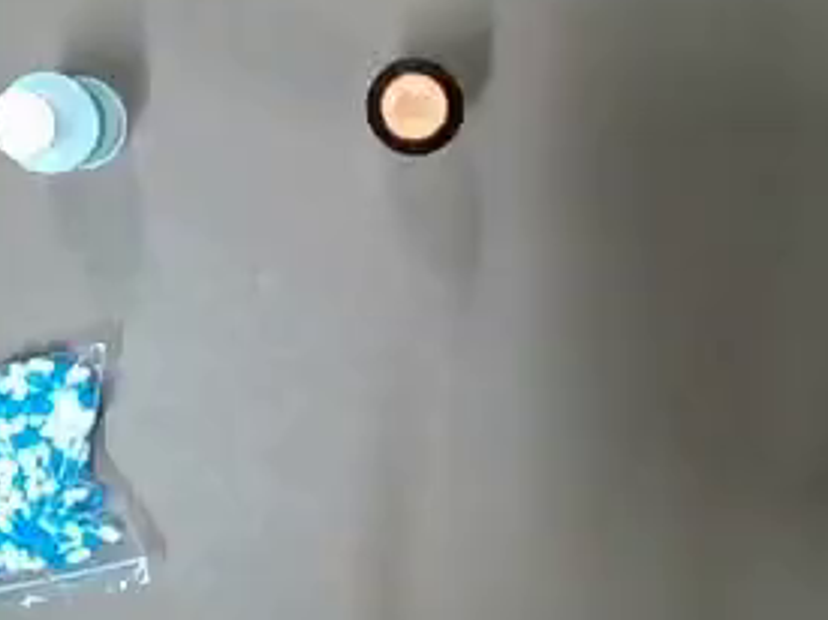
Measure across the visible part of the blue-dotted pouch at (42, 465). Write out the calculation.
Actual size: about 13.0 cm
Endpoints: (24, 356), (64, 588)
Size in the image = sqrt((64 - 24)^2 + (588 - 356)^2) = 235 px
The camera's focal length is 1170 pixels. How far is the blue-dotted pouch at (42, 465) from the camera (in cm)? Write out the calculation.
Depth = focal length * actual size / size in the image = 1170 * 13.0 / 235 = 64.7 cm
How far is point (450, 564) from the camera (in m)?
0.642
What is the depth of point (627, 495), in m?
0.640
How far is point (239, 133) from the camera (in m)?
0.599
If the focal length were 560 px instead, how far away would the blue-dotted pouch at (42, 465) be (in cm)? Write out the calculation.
Depth = focal length * actual size / size in the image = 560 * 13.0 / 235 = 31.0 cm
